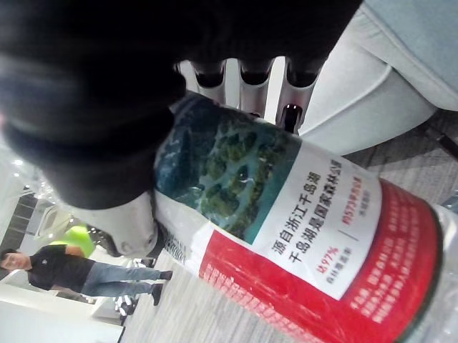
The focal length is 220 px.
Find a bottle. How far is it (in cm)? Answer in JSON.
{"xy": [317, 244], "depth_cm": 6.8}
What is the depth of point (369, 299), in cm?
6.5
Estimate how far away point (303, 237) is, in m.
0.069
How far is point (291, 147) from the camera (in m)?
0.080
